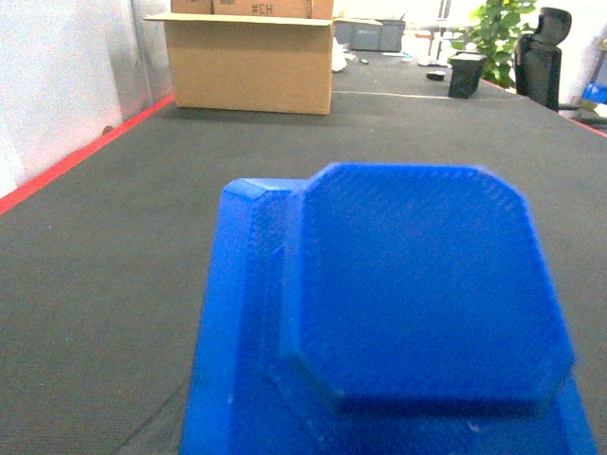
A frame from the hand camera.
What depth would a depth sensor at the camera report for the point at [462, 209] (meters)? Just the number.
0.072
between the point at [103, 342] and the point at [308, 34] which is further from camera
point at [308, 34]
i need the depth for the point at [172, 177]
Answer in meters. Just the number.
0.712
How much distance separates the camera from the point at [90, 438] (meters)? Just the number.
0.291
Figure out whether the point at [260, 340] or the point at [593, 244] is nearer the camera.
point at [260, 340]
